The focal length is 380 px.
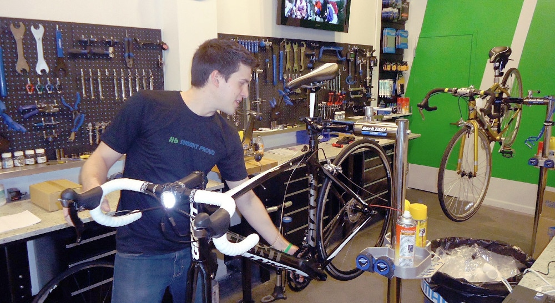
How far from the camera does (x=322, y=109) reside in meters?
3.92

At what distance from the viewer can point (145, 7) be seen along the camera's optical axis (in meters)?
2.66

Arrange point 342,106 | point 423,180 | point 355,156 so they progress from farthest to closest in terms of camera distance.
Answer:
point 423,180, point 342,106, point 355,156

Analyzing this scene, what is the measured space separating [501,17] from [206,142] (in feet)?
13.7

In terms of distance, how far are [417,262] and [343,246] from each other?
2.95ft

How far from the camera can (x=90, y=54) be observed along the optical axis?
238 centimetres

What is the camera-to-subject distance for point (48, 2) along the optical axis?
222 centimetres

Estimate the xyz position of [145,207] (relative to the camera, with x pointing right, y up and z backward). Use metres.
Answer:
(-0.50, -0.21, -1.42)

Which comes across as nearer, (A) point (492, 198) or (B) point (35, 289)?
(B) point (35, 289)

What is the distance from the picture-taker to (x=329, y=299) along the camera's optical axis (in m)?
2.62

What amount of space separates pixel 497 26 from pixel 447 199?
2697mm

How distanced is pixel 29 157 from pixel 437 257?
2198mm

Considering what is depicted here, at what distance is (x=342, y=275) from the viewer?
203 cm

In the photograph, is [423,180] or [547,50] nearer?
[547,50]

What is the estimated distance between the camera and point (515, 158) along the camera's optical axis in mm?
4277

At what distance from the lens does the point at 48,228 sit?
5.56ft

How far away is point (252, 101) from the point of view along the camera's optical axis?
333 cm

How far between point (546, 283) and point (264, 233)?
3.30 feet

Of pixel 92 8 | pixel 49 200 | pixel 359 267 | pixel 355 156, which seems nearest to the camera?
pixel 359 267

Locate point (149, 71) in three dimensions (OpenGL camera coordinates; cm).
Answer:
(-91, 57, -269)

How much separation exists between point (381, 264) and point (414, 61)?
4378 millimetres

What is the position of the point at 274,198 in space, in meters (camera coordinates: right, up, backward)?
(-0.02, -0.34, -2.74)

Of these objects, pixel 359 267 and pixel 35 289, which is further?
pixel 35 289
